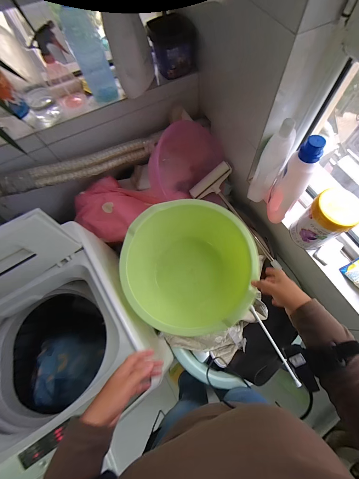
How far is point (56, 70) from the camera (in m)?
0.579
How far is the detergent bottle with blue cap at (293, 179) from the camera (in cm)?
64.6
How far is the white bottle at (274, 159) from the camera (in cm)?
67.9
